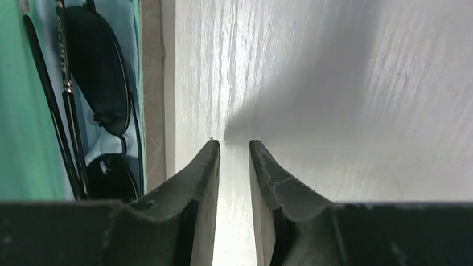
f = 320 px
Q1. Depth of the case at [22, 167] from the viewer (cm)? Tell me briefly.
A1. The scene depth at the case is 15.8cm.

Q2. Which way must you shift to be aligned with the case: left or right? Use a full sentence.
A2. The lateral correction needed for the case is to the left.

